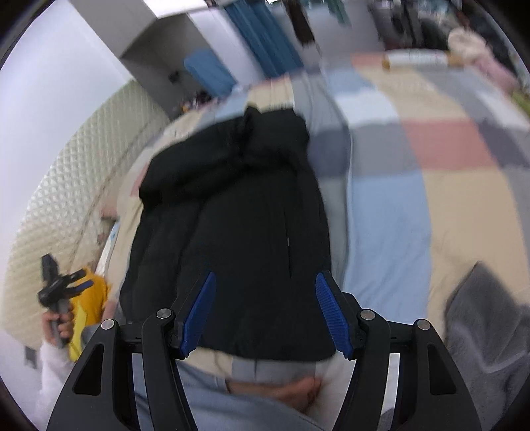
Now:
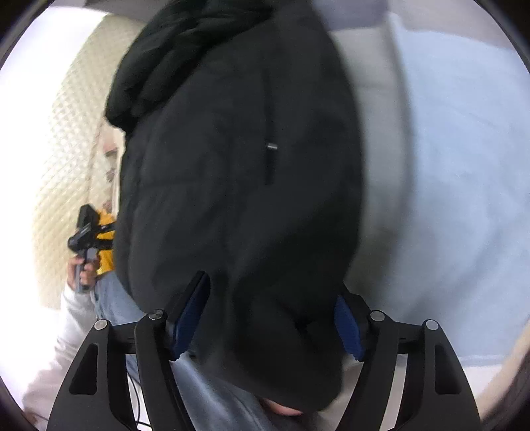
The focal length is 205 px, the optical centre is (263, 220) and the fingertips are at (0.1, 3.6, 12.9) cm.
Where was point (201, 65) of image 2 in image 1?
[240, 183]
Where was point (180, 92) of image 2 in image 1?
[223, 197]
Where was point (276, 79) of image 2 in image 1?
[292, 208]
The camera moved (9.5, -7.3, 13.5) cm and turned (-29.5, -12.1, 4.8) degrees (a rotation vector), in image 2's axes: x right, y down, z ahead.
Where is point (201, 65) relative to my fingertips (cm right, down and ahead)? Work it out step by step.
Match in image 1: (240, 183)
Lens distortion: too large to triangulate
Depth ~ 20.1 cm
Right of the camera ~ -8.1 cm
Down from the camera ~ -20.4 cm
From the fingertips = (right, down, depth) - fingertips = (-8.1, -20.4, 20.1) - (0.1, 3.6, 12.9) = (-8.2, -24.0, 7.2) cm
Between the fingers? no
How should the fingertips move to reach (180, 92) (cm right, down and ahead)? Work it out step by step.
Match in image 1: (223, 197)
Lens distortion: too large to triangulate
Depth ~ 21.5 cm
Right of the camera ~ -11.0 cm
Down from the camera ~ -16.9 cm
From the fingertips = (right, down, depth) - fingertips = (-11.0, -16.9, 21.5) - (0.1, 3.6, 12.9) = (-11.1, -20.5, 8.6) cm
Between the fingers? no
